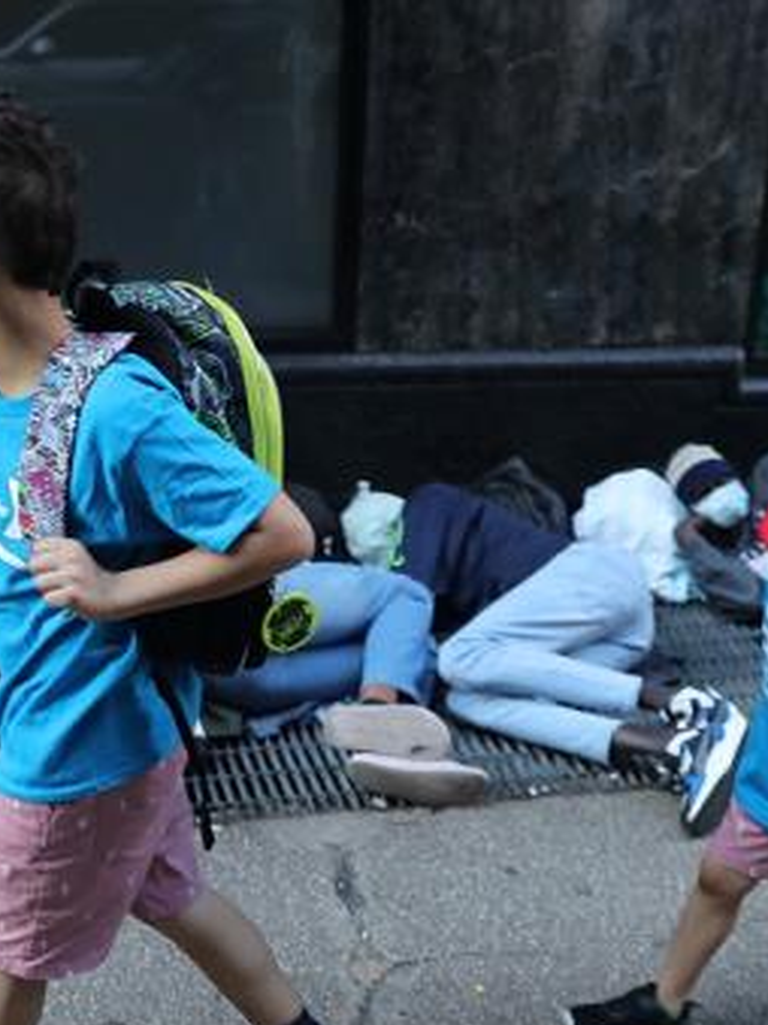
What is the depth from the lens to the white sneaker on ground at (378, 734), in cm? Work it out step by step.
Opposite edges: (321, 727), (450, 732)
True size across the view ≈ 30.4 cm
Size in the image = √((450 - 321)² + (732 - 727)²) = 129 px
Focal length ≈ 1670 px
Depth = focal length · true size / size in the image = 1670 · 30.4 / 129 = 393.6 cm
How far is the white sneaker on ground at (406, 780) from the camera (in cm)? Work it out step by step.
Opposite edges: (347, 775), (486, 785)
True size across the view ≈ 31.4 cm
Size in the image = √((486 - 347)² + (785 - 775)²) = 139 px
Depth = focal length · true size / size in the image = 1670 · 31.4 / 139 = 377.3 cm
